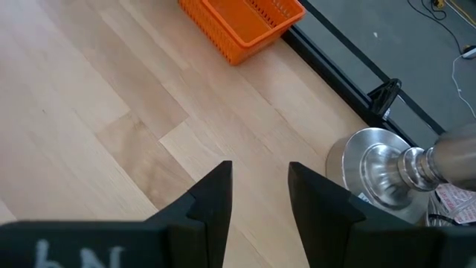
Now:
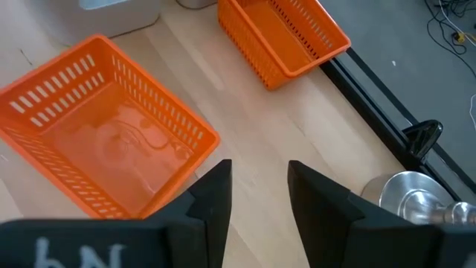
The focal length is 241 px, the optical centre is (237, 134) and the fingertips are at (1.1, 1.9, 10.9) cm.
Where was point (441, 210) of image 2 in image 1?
[395, 158]
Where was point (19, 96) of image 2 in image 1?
out of view
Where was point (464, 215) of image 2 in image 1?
[413, 159]
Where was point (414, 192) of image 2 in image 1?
[375, 146]
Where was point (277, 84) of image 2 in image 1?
[237, 58]
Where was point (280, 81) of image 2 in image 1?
[240, 55]
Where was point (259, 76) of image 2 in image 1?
[222, 52]
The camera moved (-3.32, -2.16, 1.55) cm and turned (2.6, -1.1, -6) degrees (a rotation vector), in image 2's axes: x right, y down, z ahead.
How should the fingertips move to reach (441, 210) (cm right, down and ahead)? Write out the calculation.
Match in image 1: (395, 158)
Lens distortion: small
Corrected for the turn = (395, 158) rotated by (-2.6, 1.1, 6) degrees = (399, 186)
Shift in x = 399 - 441 = -42 px
Pixels from centre = 399 - 237 = 162 px
Depth = (focal length * move right - pixels from centre * move ahead) / shift = (241 * (-3.32) - 162 * 1.55) / (-42) = (-800.12 - 251.1) / (-42) = -1051.22 / (-42) = 25.0 cm
Right of the camera ≈ 21.4 cm
Down from the camera ≈ 8.0 cm
Offset = (right, down, depth) - fingertips = (21.4, 8.0, 25.0) - (1.1, 1.9, 10.9) = (20.3, 6.1, 14.1) cm
Is that point where the fingertips would close? no
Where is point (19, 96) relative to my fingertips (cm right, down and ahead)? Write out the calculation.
Match in image 1: out of view, so can't triangulate
Estimated depth ≈ 20.0 cm
Right of the camera ≈ -18.3 cm
Down from the camera ≈ -3.2 cm
Offset = (right, down, depth) - fingertips = (-18.3, -3.2, 20.0) - (1.1, 1.9, 10.9) = (-19.4, -5.1, 9.1) cm
Is that point where the fingertips would close? no
